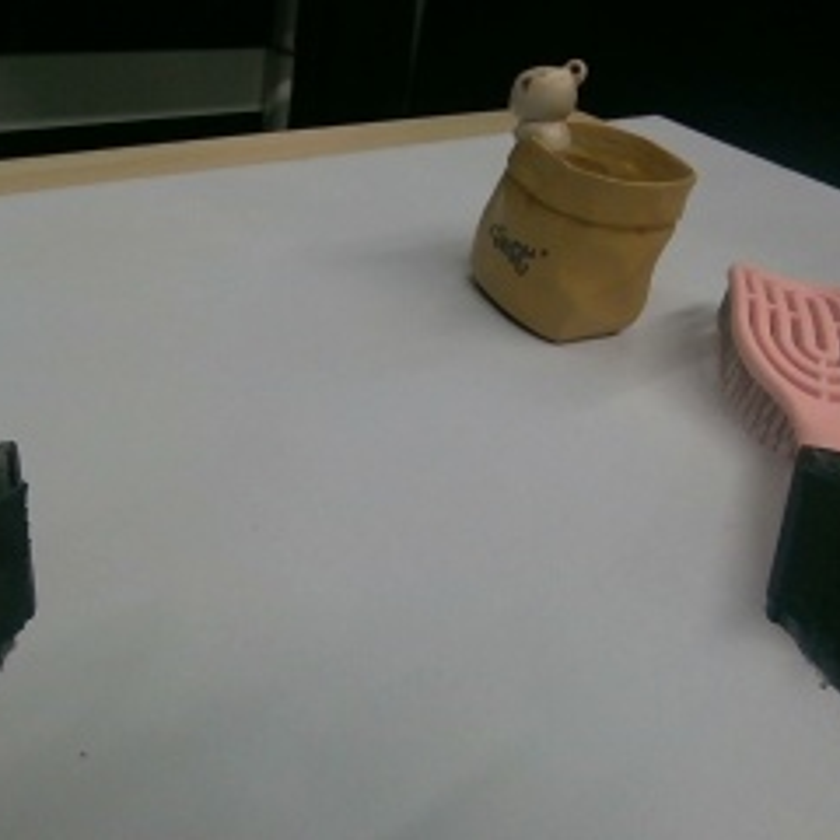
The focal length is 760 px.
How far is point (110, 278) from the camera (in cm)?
33.3
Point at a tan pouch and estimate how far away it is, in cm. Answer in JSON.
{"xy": [582, 215], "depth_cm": 30.5}
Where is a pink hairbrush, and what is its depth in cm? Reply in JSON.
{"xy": [824, 358], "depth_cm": 30.4}
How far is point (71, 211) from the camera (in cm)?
37.6
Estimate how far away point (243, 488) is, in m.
0.245
